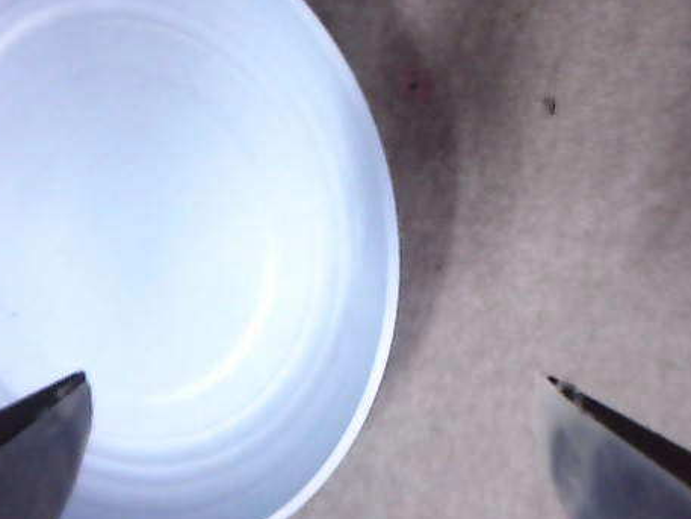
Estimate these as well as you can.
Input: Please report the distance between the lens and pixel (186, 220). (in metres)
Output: About 0.219m.
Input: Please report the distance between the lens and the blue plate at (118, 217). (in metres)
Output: About 0.225m.
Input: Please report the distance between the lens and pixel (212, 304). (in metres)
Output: About 0.221m.
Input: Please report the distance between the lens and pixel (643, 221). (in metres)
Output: About 0.184m.
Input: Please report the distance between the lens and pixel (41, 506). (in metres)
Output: About 0.109m.
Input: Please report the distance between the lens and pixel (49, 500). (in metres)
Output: About 0.111m.
